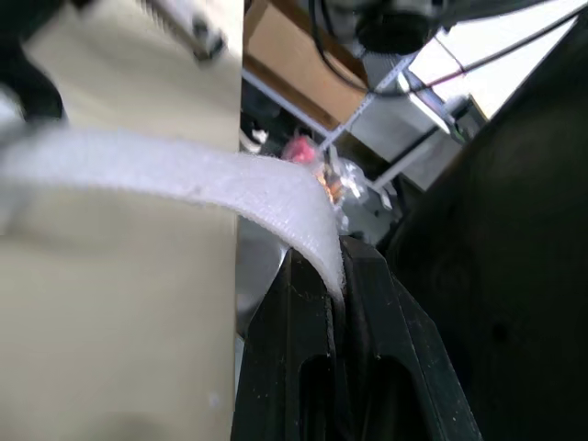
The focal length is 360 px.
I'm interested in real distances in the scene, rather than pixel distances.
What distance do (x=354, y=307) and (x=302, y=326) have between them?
0.010m

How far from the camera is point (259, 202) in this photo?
0.067 m

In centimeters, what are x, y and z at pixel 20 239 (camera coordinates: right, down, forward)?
(-9.0, 0.6, 11.8)

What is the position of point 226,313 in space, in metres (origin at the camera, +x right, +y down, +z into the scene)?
(-0.030, 0.041, 0.158)

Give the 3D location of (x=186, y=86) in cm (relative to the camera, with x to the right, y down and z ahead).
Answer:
(-7.0, -8.8, 23.6)

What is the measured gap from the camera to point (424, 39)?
0.279m

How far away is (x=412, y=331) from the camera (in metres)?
0.064

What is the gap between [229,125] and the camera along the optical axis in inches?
9.63

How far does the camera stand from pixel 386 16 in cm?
27.5

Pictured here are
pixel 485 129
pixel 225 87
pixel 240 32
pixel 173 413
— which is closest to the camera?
pixel 173 413

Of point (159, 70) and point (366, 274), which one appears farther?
point (159, 70)

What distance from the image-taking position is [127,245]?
144 millimetres

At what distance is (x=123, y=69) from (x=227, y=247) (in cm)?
12.0

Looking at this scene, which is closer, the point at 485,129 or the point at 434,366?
the point at 434,366

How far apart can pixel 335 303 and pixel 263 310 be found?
0.014 meters

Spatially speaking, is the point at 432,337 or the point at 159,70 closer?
the point at 432,337

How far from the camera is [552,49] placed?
0.189 meters

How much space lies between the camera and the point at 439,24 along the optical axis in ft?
0.890

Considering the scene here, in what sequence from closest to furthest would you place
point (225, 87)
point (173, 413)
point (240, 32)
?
1. point (173, 413)
2. point (225, 87)
3. point (240, 32)

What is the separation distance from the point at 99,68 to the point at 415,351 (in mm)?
207

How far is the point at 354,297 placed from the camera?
0.216ft

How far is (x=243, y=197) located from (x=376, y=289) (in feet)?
0.098

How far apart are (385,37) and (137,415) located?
298 millimetres
